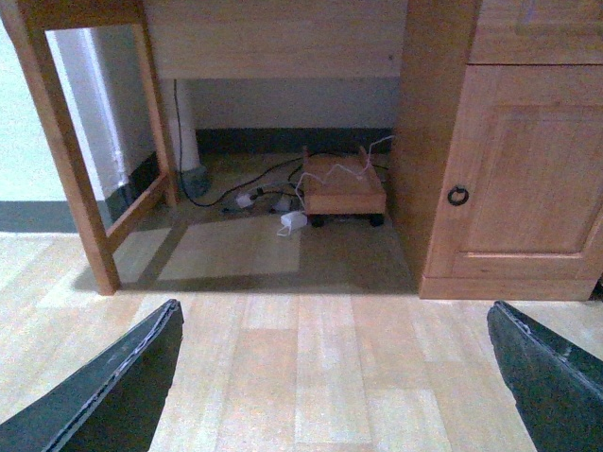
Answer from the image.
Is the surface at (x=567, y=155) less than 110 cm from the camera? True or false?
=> True
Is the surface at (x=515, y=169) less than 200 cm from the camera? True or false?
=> True
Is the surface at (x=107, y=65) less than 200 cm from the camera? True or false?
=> True
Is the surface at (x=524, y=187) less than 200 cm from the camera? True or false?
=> True
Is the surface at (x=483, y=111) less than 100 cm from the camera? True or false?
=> True
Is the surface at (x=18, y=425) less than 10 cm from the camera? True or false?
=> True
